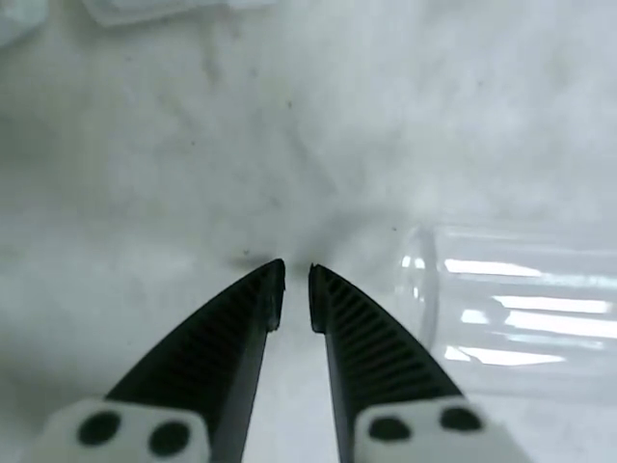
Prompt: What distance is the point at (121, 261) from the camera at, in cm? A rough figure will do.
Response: About 15 centimetres from the camera.

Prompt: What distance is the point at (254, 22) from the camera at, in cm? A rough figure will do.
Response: About 12 centimetres from the camera.

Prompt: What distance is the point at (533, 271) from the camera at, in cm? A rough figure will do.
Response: About 15 centimetres from the camera.

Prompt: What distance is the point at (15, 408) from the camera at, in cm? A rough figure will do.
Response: About 17 centimetres from the camera.

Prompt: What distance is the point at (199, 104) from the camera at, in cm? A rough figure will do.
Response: About 13 centimetres from the camera.

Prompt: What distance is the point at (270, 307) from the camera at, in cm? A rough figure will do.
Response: About 13 centimetres from the camera.

